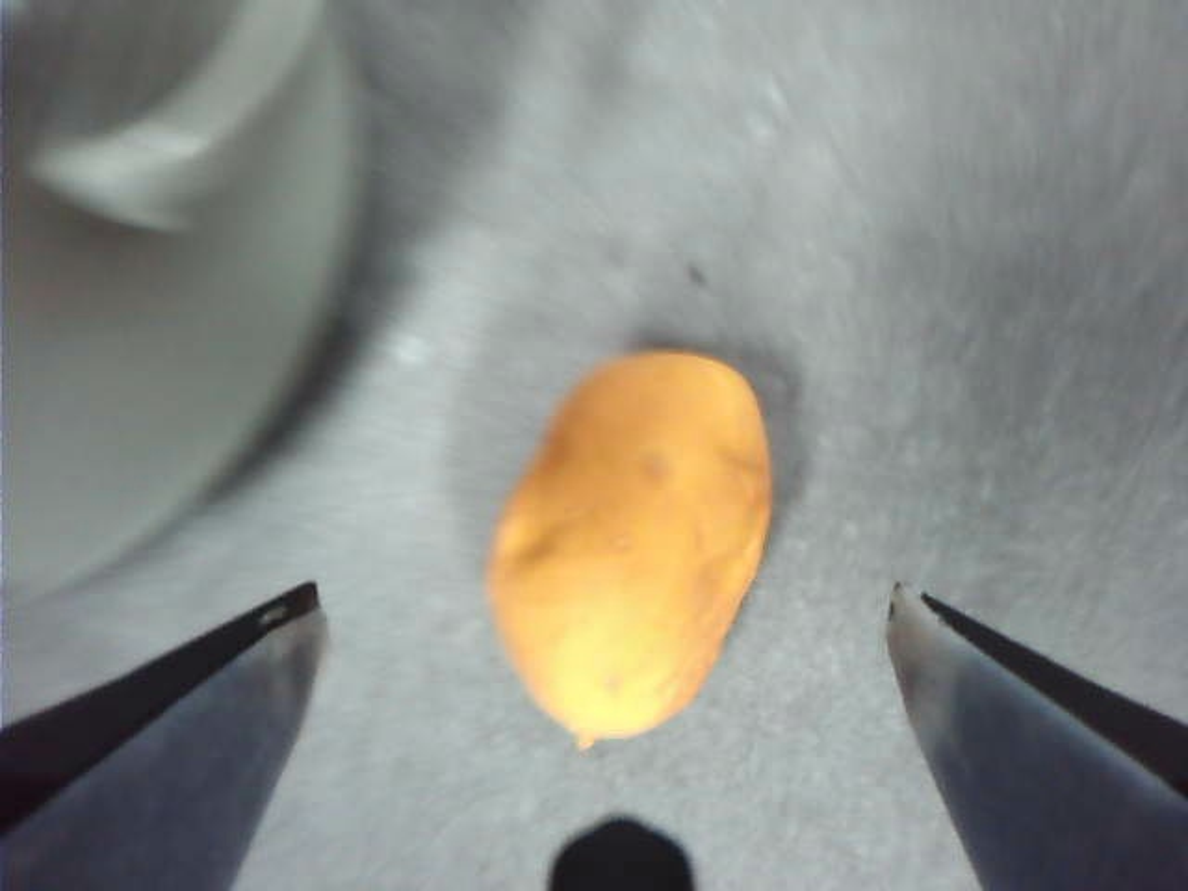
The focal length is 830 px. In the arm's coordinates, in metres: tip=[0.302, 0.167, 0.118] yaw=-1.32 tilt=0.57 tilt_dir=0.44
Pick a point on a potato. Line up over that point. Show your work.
Potato: at (633, 537)
Going straight down, the gripper lands at: (632, 603)
Offset right in the picture ≈ 0.001 m
Offset up in the picture ≈ 0.014 m
Picture right, in the arm's axes = (cos(yaw), sin(yaw)) = (cos(-1.32), sin(-1.32)) = (0.248, -0.969)
Picture up, in the arm's axes = (-sin(yaw), cos(yaw)) = (0.969, 0.248)
Move = offset right × picture right + offset up × picture up = 0.001 × (0.248, -0.969) + 0.014 × (0.969, 0.248) = (0.014, 0.003) m
New position = tip + move = (0.302, 0.167) + (0.014, 0.003) = (0.316, 0.170) m
Length of the move = √(0.014² + 0.003²) = 0.014 m
Lined up before moving (within 0.02 m)? 0.014 < 0.02, so yes
